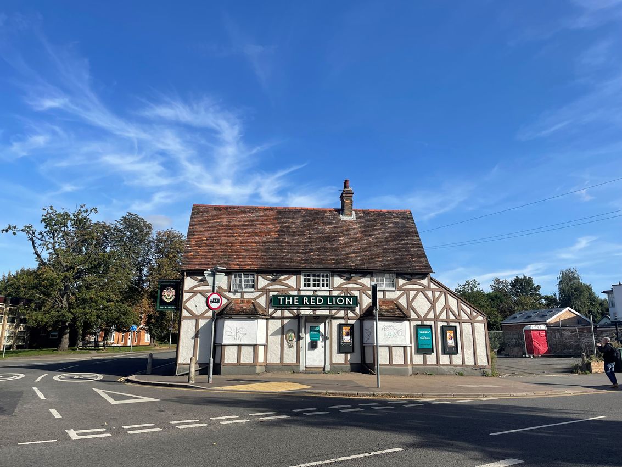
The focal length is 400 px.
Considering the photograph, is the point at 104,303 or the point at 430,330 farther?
the point at 104,303

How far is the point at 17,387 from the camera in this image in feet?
47.2

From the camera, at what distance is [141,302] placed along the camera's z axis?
157ft

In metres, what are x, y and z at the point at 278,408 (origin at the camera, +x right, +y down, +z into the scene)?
(-0.84, 4.46, 10.11)

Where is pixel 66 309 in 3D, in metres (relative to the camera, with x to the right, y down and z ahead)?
(-23.91, 7.44, 38.78)

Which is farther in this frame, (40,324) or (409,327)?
(40,324)

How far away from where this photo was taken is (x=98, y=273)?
142 ft

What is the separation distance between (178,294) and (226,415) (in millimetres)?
11967

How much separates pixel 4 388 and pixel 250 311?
9.57 metres

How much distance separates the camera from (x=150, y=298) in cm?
5094

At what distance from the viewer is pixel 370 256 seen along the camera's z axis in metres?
21.3

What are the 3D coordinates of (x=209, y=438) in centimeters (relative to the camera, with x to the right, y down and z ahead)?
(-180, 366, 707)

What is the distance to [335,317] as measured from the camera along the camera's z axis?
64.8 feet

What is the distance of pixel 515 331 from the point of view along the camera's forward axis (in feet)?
131

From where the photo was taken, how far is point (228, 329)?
18.8m

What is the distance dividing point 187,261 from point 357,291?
8885mm

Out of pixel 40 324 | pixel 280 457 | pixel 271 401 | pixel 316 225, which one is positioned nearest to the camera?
pixel 280 457

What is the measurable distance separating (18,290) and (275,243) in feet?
105

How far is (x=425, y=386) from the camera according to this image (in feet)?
48.3

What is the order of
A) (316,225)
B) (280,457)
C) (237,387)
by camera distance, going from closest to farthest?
(280,457) → (237,387) → (316,225)

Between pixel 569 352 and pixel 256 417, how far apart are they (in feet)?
123

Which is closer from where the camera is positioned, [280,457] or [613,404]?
[280,457]

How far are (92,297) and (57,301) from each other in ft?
12.6
